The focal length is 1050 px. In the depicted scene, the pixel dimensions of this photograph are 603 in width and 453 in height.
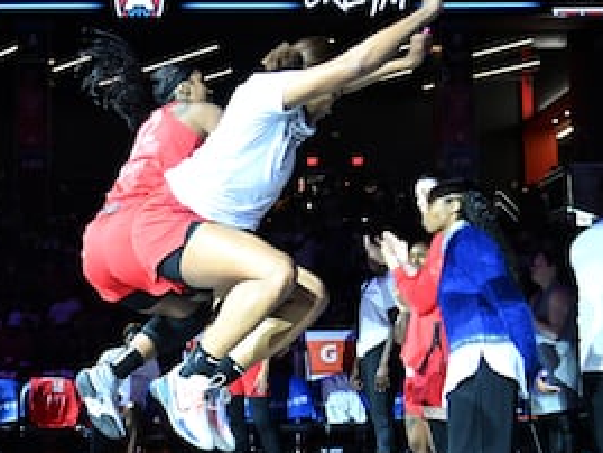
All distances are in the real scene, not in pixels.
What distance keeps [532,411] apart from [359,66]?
16.2ft

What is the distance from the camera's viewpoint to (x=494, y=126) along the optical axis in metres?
25.5

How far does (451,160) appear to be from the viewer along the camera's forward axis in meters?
16.2

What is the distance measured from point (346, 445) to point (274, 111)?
712 centimetres

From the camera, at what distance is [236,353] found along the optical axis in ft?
11.2

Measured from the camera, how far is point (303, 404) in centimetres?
927

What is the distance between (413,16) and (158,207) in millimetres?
959

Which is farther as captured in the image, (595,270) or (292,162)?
(595,270)

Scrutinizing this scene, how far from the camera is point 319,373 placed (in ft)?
29.9

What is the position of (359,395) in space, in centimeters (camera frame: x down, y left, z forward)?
(146, -50, 912)

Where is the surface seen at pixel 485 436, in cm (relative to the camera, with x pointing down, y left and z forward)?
(83, -72, 421)

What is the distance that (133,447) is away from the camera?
8.38 meters

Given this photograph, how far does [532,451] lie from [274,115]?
7281 millimetres

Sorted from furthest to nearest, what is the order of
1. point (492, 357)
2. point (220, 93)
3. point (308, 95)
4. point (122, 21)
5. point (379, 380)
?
point (220, 93)
point (122, 21)
point (379, 380)
point (492, 357)
point (308, 95)

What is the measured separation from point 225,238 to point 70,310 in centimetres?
806

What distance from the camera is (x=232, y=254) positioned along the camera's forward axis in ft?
10.3

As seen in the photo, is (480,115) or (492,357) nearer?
(492,357)

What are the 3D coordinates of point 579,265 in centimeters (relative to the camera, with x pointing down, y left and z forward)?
(18, -123, 483)

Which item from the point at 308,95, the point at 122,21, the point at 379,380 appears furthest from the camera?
the point at 122,21

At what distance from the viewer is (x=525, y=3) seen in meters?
14.2

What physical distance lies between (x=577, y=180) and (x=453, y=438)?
245 inches

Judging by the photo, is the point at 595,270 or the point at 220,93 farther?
the point at 220,93

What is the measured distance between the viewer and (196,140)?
138 inches
